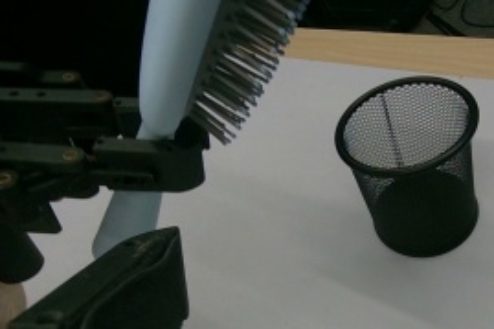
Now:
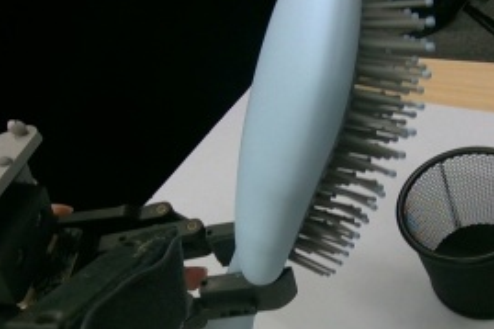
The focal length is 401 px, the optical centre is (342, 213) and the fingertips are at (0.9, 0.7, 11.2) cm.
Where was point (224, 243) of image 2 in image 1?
[133, 116]
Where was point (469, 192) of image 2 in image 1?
[411, 129]
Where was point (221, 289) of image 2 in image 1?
[116, 149]
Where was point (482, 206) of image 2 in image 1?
[423, 143]
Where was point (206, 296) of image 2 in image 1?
[101, 158]
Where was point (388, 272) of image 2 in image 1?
[325, 210]
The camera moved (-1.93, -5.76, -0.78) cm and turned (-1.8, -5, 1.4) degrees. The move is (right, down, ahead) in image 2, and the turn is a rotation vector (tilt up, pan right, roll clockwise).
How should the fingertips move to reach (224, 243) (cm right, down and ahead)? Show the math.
In image 1: (133, 116)
Lens distortion: small
Without the rotation = (133, 116) rotated by (1.8, 5, -1.4) degrees = (172, 111)
Disparity in y = 111 - 243 = -132 px
Pixels from centre = 111 - 213 = -102 px
Depth = (focal length * move down - pixels from centre * move ahead) / disparity = (401 * (-5.76) - (-102) * (-0.78)) / (-132) = (-2309.76 - 79.56) / (-132) = -2389.32 / (-132) = 18.1 cm
Right of the camera = (x - centre x) * depth / focal length = (224 - 342) * 18.1 / 401 = -5.3 cm
Down from the camera = (y - centre y) * depth / focal length = (243 - 213) * 18.1 / 401 = 1.4 cm
Offset = (right, down, depth) - fingertips = (-5.3, 1.4, 18.1) - (0.9, 0.7, 11.2) = (-6.2, 0.7, 6.9) cm
Would the fingertips close on that exact spot? no
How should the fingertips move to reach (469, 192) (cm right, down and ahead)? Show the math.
In image 1: (411, 129)
Lens distortion: small
Without the rotation = (411, 129) rotated by (1.8, 5, -1.4) degrees = (446, 112)
Disparity in y = 112 - 192 = -80 px
Pixels from centre = 112 - 213 = -101 px
Depth = (focal length * move down - pixels from centre * move ahead) / disparity = (401 * (-5.76) - (-101) * (-0.78)) / (-80) = (-2309.76 - 78.78) / (-80) = -2388.54 / (-80) = 29.9 cm
Right of the camera = (x - centre x) * depth / focal length = (469 - 342) * 29.9 / 401 = 9.5 cm
Down from the camera = (y - centre y) * depth / focal length = (192 - 213) * 29.9 / 401 = -1.6 cm
Offset = (right, down, depth) - fingertips = (9.5, -1.6, 29.9) - (0.9, 0.7, 11.2) = (8.6, -2.3, 18.7) cm
Would the fingertips close on that exact spot? no
